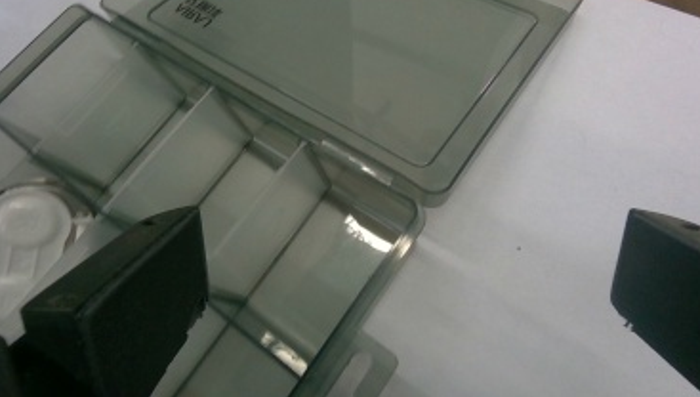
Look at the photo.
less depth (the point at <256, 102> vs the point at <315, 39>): The point at <256, 102>.
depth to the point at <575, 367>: 14.6 cm.
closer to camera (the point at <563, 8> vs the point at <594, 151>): The point at <594, 151>.
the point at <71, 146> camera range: 18.3 cm.
